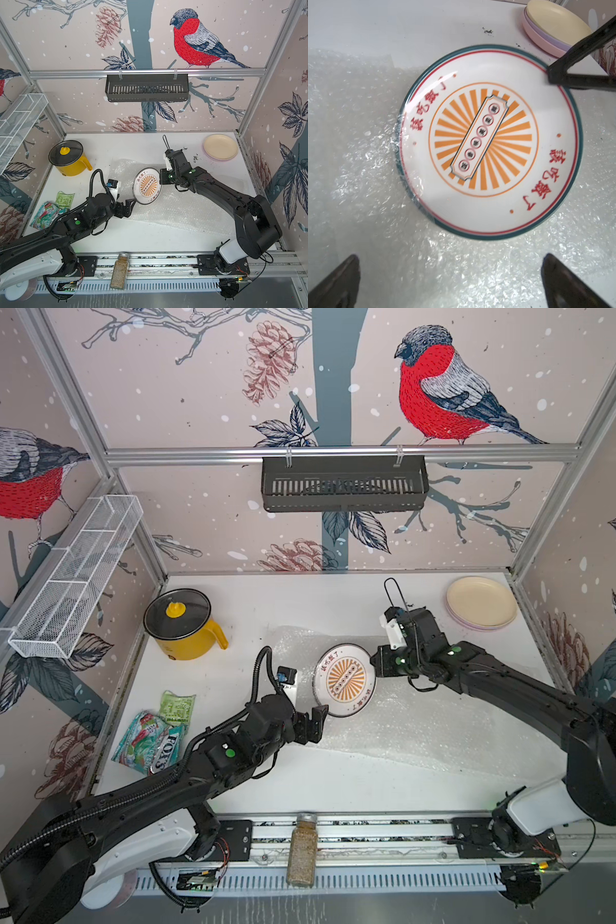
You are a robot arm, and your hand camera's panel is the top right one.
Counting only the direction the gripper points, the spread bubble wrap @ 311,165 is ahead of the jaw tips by 11.2 centimeters.
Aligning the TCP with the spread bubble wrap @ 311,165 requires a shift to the left.
